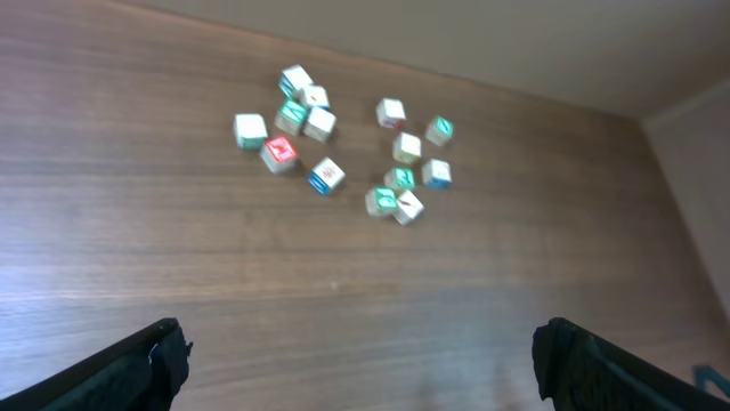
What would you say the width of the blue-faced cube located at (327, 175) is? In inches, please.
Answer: About 1.6 in.
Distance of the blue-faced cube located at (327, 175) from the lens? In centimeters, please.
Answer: About 46.3 cm.
